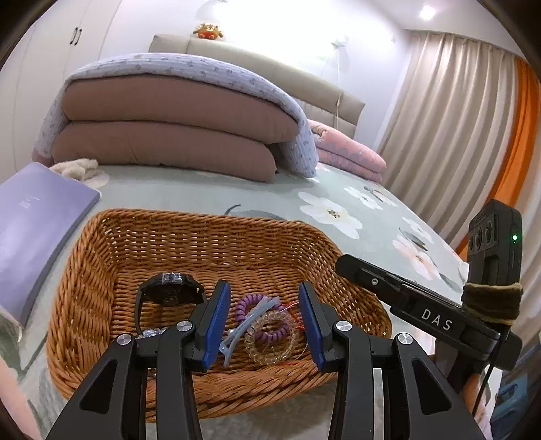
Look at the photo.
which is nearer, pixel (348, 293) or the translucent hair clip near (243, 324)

For pixel (348, 293) versus the translucent hair clip near (243, 324), closer to the camera is the translucent hair clip near (243, 324).

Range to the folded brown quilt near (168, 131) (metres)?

Along the camera's viewing axis, the folded brown quilt near (168, 131) is 0.391 m out.

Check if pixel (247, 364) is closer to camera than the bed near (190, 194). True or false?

true

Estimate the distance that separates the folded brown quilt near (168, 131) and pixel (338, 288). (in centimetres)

The distance of the folded brown quilt near (168, 131) from pixel (338, 288) is about 44.8 cm.

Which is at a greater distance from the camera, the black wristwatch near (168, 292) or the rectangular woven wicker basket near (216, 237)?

Comparing the rectangular woven wicker basket near (216, 237) and the black wristwatch near (168, 292), the more distant object is the rectangular woven wicker basket.

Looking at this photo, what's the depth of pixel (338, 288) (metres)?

The camera is separated from pixel (338, 288) by 0.230 m.

